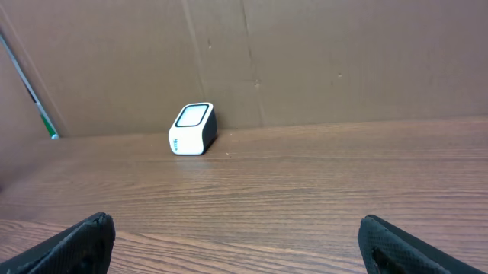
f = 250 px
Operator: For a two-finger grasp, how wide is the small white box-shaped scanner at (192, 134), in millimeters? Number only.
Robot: 113
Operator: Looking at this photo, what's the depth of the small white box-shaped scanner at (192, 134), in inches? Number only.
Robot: 22.1
